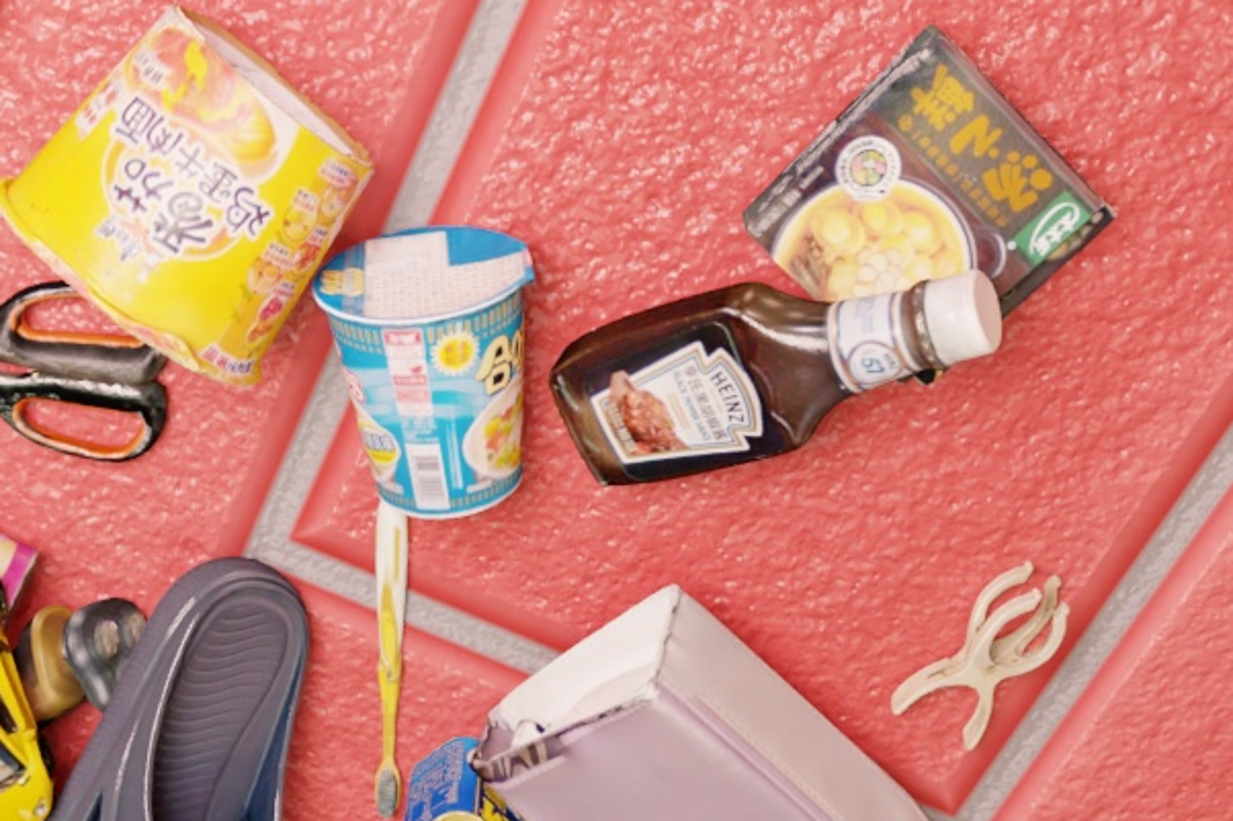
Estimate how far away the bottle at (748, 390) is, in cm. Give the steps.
Edges: (563, 422), (998, 305)
Physical span ≈ 19.8 cm
Span in pixels = √((998 − 563)² + (422 − 305)²) = 450 px
Focal length ≈ 1880 px
Depth = focal length × physical span / span in pixels = 1880 × 19.8 / 450 = 82.7 cm
